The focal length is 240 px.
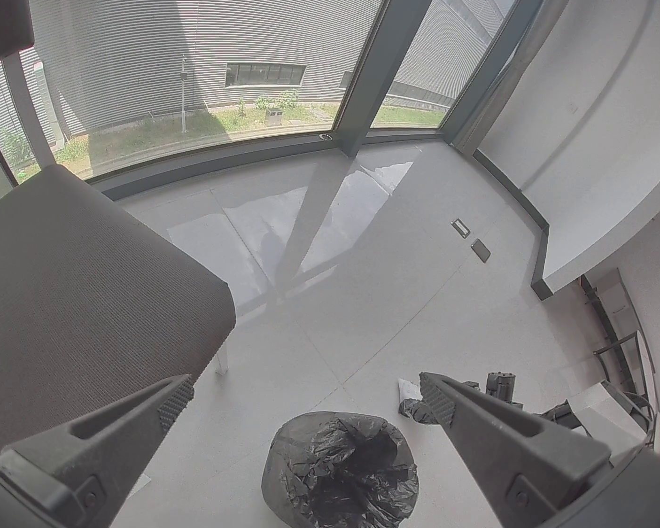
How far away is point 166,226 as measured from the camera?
0.66m

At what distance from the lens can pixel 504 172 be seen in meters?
2.13

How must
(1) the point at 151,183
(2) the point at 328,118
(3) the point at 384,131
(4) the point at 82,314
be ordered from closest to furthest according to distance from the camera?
(4) the point at 82,314
(1) the point at 151,183
(2) the point at 328,118
(3) the point at 384,131

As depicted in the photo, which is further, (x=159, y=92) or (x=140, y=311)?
(x=159, y=92)

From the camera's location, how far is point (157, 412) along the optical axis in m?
0.06

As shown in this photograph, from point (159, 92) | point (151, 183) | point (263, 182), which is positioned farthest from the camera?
point (263, 182)

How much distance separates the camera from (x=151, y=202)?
0.68m

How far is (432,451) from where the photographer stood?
0.60 metres

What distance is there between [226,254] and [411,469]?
0.71m

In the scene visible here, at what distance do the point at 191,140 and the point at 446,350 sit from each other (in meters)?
1.22

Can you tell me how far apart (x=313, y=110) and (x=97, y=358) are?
1237 mm

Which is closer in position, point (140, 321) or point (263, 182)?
point (140, 321)

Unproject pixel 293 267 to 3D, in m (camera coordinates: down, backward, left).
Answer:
(0.010, -0.773, 0.115)

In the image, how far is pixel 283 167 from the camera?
101.8cm

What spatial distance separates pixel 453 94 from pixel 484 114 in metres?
0.35

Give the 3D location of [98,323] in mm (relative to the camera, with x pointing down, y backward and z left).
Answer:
(49, -139, 182)

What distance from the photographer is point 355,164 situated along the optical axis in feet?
4.10

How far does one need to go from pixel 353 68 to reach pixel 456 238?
100.2cm

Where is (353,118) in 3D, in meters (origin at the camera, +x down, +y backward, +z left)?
(-0.745, -1.141, -0.134)

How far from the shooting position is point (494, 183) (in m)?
2.11

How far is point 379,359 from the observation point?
2.338 feet

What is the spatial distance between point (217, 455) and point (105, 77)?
40.34 inches
